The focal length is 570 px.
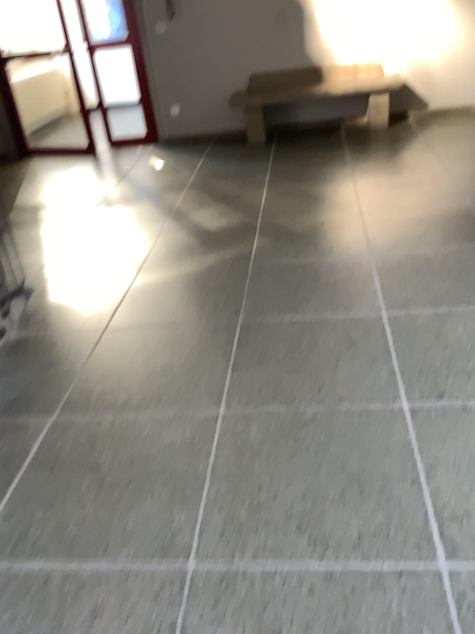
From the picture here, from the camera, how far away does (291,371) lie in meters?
2.41

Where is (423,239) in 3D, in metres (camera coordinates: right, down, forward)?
(1.11, -0.46, 3.39)

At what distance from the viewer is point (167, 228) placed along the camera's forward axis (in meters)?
4.12

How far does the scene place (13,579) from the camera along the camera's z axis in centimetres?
169

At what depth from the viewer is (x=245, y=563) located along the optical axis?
1.63 meters

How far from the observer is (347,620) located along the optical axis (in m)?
1.45

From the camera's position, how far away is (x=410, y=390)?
7.23 feet

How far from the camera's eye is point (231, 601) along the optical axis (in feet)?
5.05

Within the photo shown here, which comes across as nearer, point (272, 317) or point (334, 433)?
point (334, 433)

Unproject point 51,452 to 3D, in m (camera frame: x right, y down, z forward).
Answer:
(-0.69, 0.51, 2.16)

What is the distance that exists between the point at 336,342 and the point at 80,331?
4.28ft

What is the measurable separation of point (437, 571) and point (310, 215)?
9.28 feet

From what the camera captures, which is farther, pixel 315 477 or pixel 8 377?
pixel 8 377

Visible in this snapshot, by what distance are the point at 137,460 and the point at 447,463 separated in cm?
106

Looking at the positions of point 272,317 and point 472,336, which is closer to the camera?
point 472,336

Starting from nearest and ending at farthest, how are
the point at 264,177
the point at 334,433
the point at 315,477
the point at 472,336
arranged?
the point at 315,477 < the point at 334,433 < the point at 472,336 < the point at 264,177

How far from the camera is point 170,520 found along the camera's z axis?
180 centimetres

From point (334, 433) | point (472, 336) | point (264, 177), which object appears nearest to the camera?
point (334, 433)

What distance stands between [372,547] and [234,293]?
171 centimetres

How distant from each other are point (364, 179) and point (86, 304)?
2489mm

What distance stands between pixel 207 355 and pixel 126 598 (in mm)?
1184

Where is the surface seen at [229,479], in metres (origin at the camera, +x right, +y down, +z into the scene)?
(-0.03, 0.54, 1.92)

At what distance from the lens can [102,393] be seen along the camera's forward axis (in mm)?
2448
